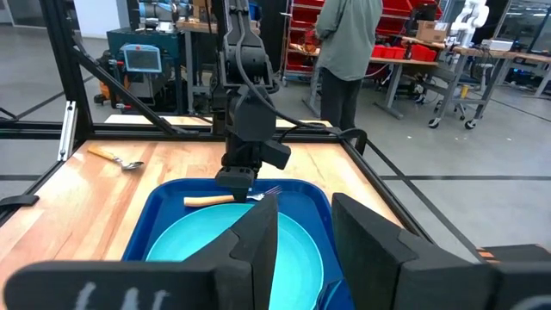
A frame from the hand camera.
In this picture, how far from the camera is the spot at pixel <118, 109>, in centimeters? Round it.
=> Approximately 277 centimeters.
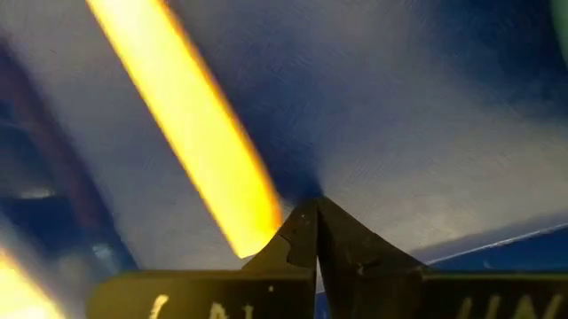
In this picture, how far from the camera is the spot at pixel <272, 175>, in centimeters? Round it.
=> Approximately 10 centimeters.
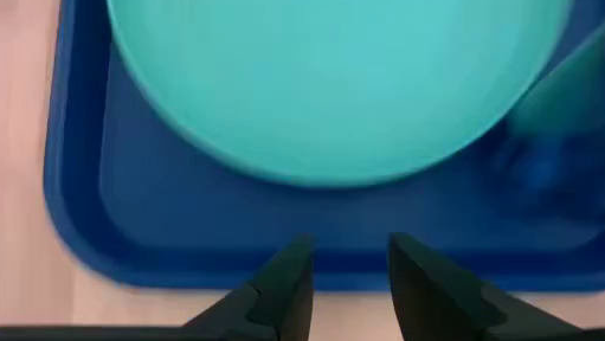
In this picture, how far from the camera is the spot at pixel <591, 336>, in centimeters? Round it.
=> Approximately 4 centimeters.
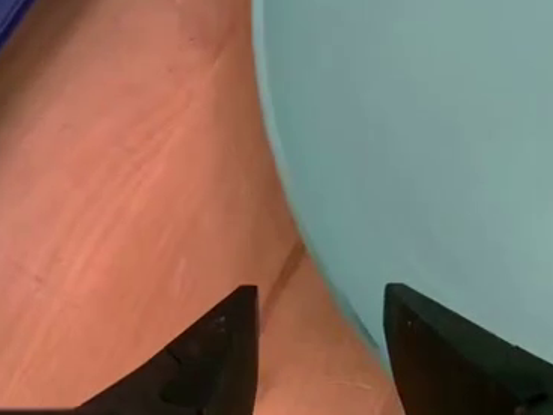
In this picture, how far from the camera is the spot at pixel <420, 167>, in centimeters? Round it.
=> Approximately 14 centimeters.
